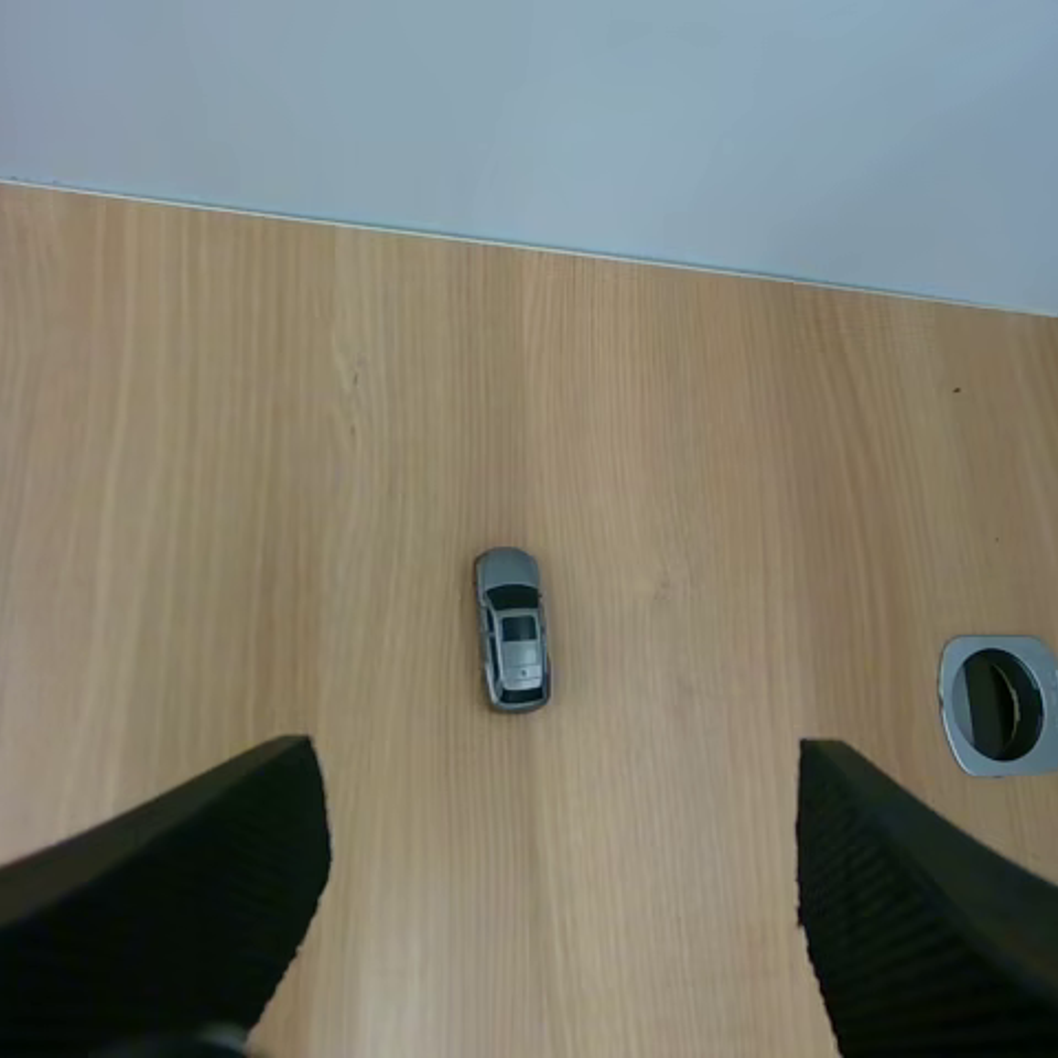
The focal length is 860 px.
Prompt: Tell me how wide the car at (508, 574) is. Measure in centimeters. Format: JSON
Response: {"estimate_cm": 2.6}

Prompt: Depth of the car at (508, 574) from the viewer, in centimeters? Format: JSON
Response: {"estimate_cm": 34.9}

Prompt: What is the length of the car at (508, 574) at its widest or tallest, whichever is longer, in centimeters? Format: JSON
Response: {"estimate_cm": 6.7}

